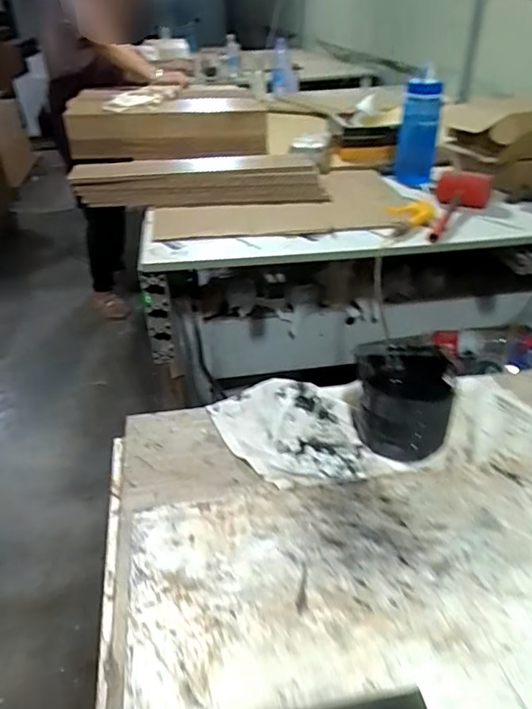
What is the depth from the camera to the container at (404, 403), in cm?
57.8
